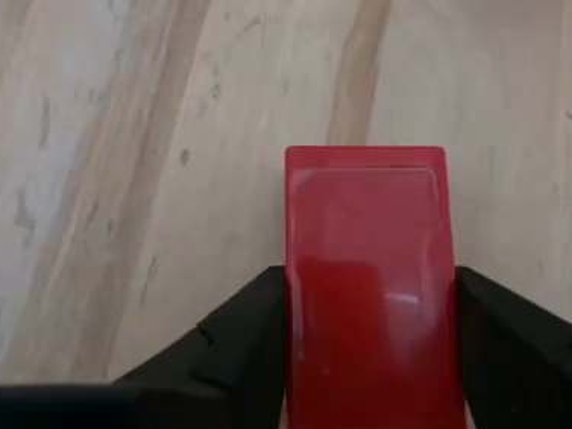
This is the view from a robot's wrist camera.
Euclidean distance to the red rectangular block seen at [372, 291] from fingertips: 1.4 cm
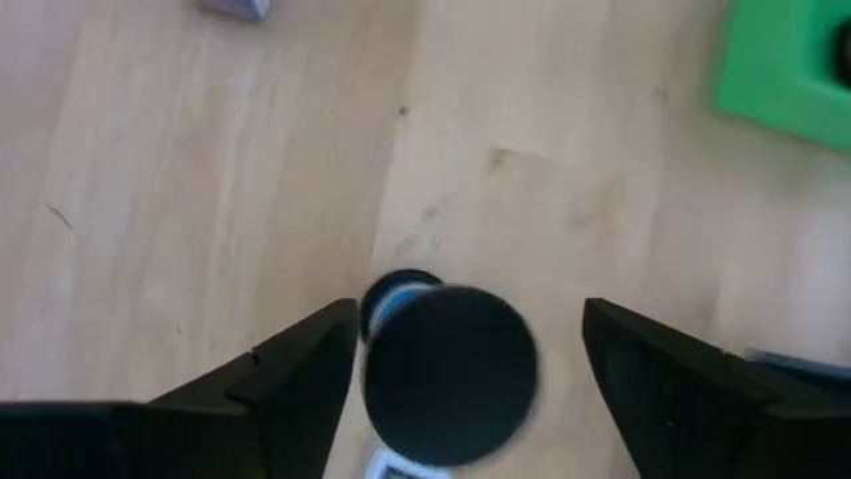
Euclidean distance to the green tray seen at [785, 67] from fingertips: 19.6 cm
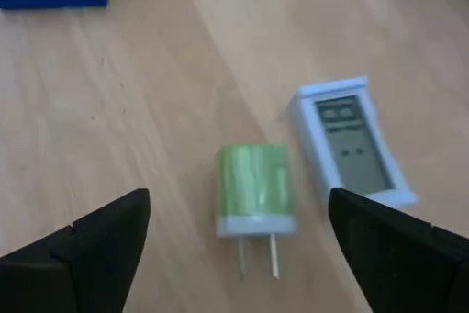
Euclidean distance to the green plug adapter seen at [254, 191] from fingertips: 0.7 cm
